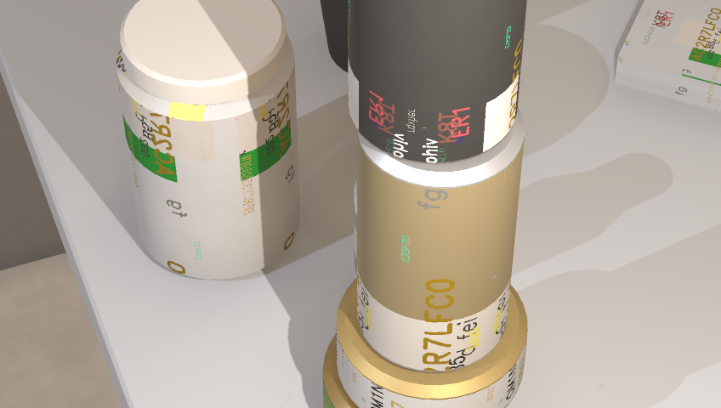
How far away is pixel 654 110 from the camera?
98.3cm

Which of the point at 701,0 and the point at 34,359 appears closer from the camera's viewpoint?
the point at 701,0

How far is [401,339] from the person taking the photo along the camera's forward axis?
2.471 ft

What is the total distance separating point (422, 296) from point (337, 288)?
0.556ft

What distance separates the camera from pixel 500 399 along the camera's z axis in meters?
0.785

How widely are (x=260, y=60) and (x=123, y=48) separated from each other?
64 millimetres

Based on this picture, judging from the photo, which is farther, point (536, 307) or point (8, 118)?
point (8, 118)

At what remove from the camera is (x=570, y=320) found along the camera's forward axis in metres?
0.880

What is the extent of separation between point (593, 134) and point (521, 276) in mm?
111

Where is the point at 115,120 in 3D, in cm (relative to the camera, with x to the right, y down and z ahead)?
(-13.4, -4.6, 97.8)

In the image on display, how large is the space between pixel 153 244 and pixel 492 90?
283 millimetres

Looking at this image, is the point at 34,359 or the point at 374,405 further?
the point at 34,359

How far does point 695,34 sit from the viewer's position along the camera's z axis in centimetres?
99.4

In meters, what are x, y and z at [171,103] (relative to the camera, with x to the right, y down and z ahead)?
(-0.086, -0.046, 0.813)

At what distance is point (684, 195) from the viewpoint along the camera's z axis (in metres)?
0.939

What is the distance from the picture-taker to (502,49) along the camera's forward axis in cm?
64.9

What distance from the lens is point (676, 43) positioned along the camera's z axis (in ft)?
3.244
